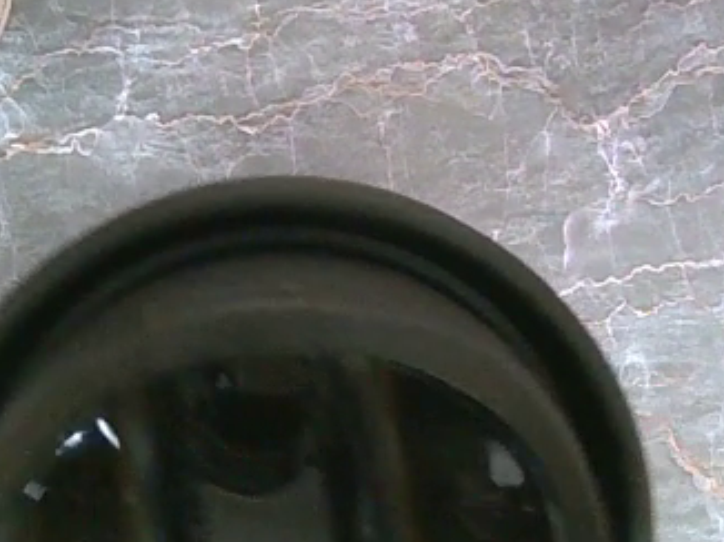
true distance the surface at (x=123, y=103) to the surface at (x=65, y=423)	12.7 centimeters
the surface at (x=247, y=509) depth (from camera)	8.9 centimeters
the surface at (x=25, y=540) depth	8.9 centimeters
camera distance difference the surface at (x=112, y=123) vs the surface at (x=65, y=423)	11.3 centimeters
Euclidean the surface at (x=25, y=540)–the surface at (x=112, y=123)	13.0 centimeters
distance camera to the surface at (x=123, y=103)	20.0 centimeters
the surface at (x=294, y=65) distance from the surface at (x=247, y=509)	13.5 centimeters
